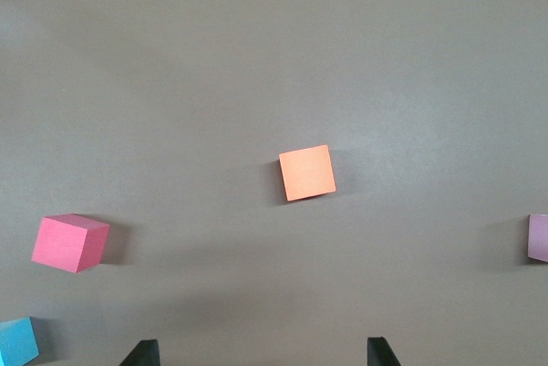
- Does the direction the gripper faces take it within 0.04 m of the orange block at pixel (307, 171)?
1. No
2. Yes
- 1
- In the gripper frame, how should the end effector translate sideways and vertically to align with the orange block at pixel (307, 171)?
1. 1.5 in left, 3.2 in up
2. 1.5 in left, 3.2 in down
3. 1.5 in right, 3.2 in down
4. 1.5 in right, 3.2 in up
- 4
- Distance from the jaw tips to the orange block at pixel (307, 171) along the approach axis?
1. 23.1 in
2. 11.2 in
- 2
